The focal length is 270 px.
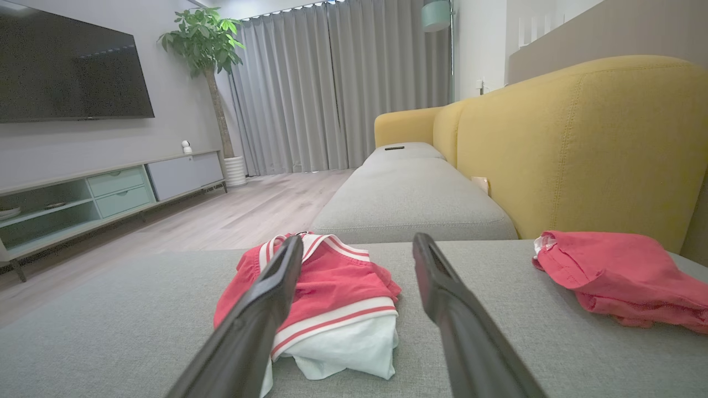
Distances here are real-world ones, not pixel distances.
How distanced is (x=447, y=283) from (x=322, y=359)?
19.8cm

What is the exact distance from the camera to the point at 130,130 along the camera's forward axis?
2.358 m

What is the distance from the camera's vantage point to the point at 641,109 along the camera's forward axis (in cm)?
47.3

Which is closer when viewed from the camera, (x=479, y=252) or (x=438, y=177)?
(x=479, y=252)

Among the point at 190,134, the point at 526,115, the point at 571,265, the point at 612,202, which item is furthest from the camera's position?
the point at 190,134

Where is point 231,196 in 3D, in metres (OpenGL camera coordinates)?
(-1.342, 0.267, -2.963)

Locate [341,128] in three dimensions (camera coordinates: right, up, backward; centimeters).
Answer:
(-19.1, 129.9, -382.2)

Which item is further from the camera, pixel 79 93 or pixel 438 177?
pixel 79 93

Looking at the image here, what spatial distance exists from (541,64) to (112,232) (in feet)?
9.837

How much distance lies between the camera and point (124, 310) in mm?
375

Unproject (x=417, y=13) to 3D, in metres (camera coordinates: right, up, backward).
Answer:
(0.758, 2.509, -3.230)

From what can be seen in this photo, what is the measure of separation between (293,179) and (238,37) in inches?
84.17

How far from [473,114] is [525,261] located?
1024 millimetres

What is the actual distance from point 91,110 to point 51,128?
0.988 feet

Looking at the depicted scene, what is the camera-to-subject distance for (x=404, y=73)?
136.28 inches

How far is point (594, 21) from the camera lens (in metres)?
0.819

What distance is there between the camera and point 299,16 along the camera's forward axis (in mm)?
3451

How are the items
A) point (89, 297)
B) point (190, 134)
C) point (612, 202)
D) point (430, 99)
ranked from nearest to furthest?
point (89, 297), point (612, 202), point (190, 134), point (430, 99)

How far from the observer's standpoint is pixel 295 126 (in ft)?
12.833

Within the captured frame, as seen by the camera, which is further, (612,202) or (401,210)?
(401,210)

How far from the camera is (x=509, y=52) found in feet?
5.148

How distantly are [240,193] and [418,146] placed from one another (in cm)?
199.2

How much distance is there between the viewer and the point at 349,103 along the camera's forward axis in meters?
3.691
